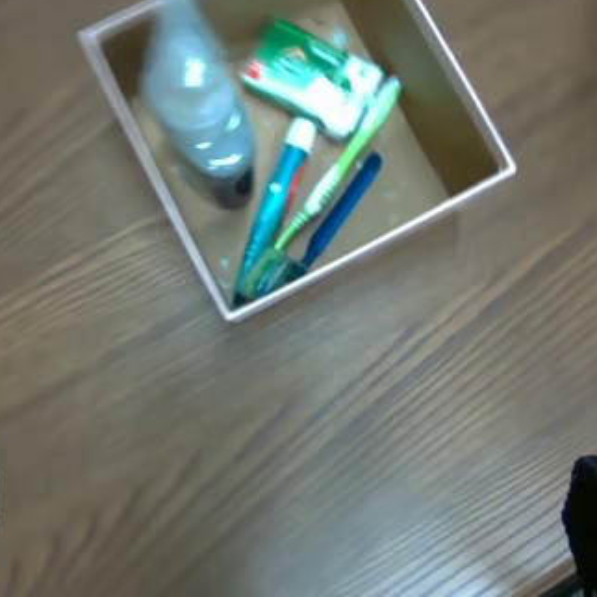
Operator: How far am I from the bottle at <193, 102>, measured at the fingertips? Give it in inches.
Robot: approximately 9.7 in
